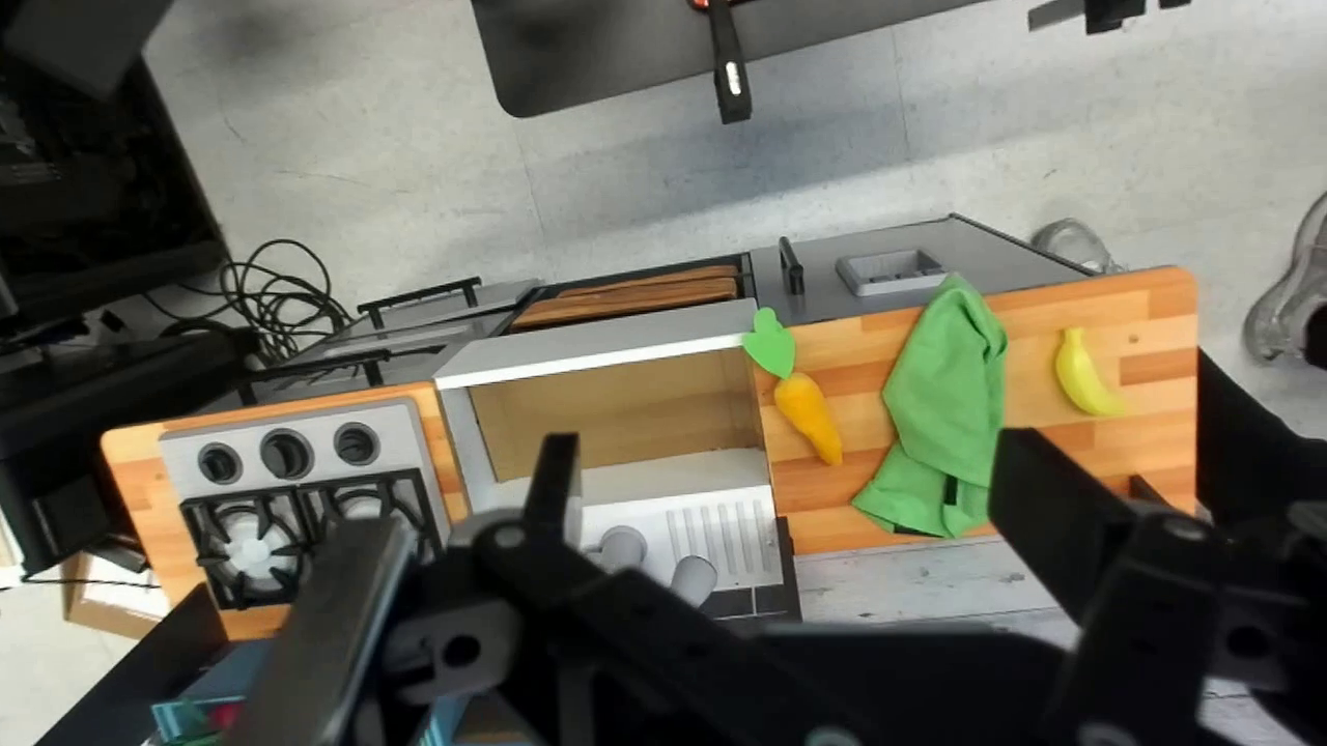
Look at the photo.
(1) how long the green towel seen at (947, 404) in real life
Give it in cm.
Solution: 25 centimeters
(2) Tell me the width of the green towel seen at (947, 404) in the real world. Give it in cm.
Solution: 12 centimeters
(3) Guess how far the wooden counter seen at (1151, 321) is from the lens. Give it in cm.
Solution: 69 centimeters
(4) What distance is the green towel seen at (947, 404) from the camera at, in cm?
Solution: 73 centimeters
